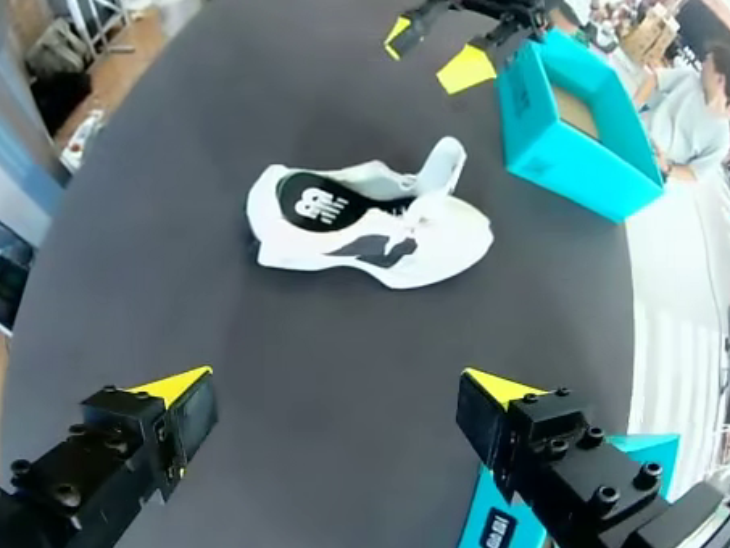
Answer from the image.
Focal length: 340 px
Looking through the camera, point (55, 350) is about 11 inches away.
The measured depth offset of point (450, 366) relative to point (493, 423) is 12 inches.
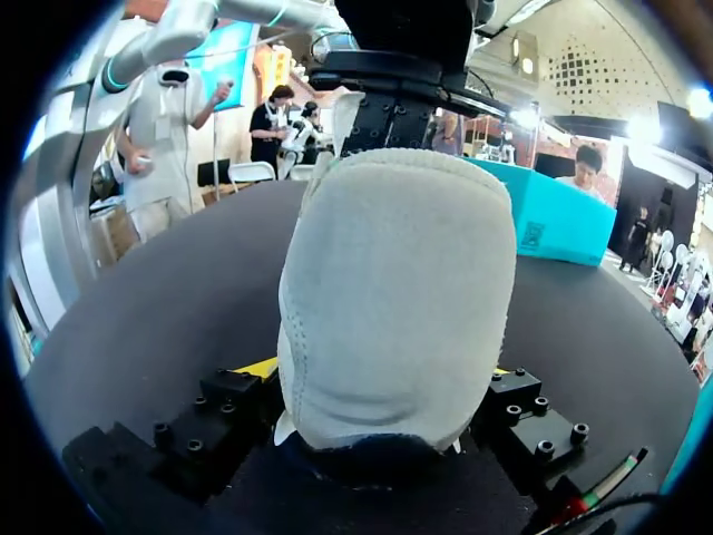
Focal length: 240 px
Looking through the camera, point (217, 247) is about 11 inches away.
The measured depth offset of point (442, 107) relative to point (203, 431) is 3 inches.
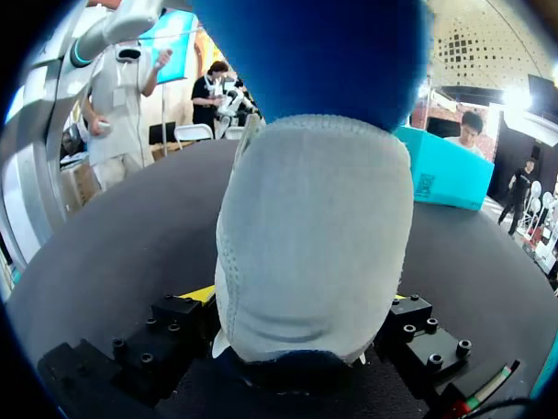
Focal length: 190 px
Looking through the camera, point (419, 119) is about 157 inches away.
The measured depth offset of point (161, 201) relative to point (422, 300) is 8 inches.
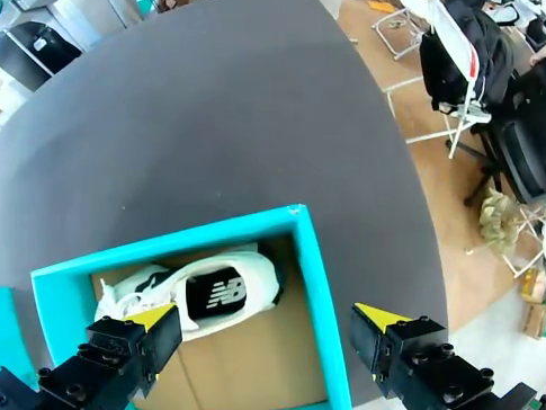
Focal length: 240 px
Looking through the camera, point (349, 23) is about 53 inches away.
